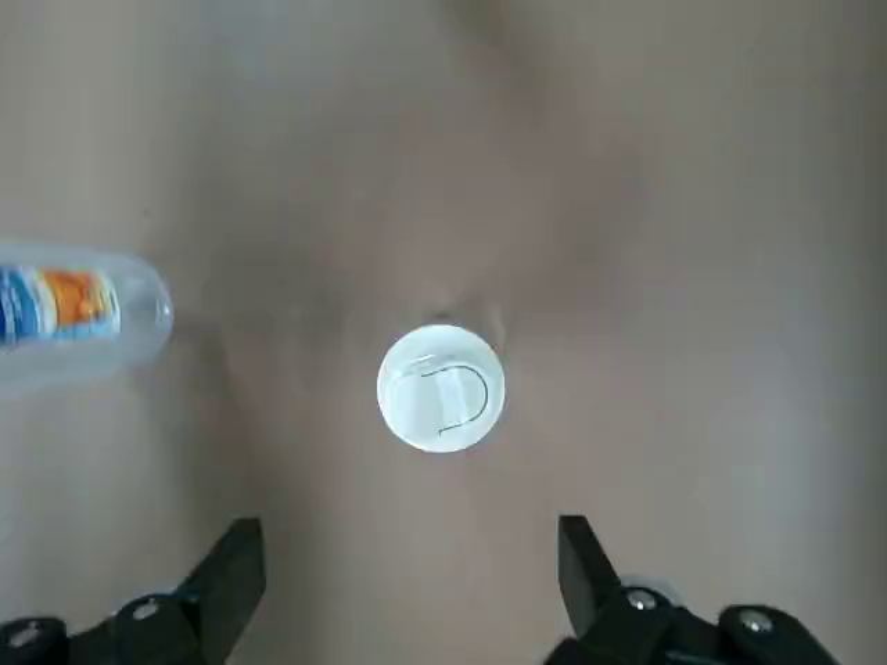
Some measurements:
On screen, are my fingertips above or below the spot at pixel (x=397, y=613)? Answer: In the shot, the fingertips are above the spot at pixel (x=397, y=613).
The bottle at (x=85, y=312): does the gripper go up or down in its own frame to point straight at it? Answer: In the end effector's frame, the vertical direction toward the bottle at (x=85, y=312) is up.
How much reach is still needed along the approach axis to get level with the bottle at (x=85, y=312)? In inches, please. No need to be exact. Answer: 8 in in the pointing direction.
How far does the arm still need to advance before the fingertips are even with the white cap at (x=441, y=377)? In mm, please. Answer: That'd be 65 mm.
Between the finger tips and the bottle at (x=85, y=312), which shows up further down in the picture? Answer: The finger tips are further down in the picture.
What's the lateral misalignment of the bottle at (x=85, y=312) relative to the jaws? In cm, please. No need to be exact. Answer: 23 cm left to line up with the bottle at (x=85, y=312).
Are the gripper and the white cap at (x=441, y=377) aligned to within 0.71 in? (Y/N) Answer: N
